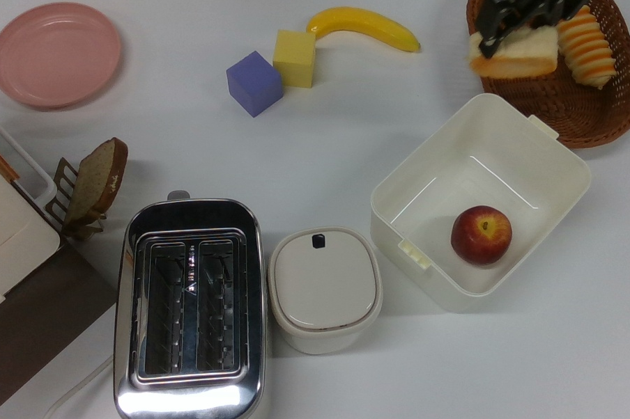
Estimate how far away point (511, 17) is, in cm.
70.0
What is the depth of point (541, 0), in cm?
67.3
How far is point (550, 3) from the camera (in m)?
0.69
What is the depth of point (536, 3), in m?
0.68
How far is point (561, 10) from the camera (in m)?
0.71
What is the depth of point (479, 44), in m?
0.75
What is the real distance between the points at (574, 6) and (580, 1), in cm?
1.0
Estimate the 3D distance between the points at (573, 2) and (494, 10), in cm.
12.1
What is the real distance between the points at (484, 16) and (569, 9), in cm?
11.7
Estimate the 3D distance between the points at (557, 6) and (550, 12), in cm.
2.9
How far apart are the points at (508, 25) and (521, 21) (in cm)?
1.5
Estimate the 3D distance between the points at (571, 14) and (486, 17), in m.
0.12
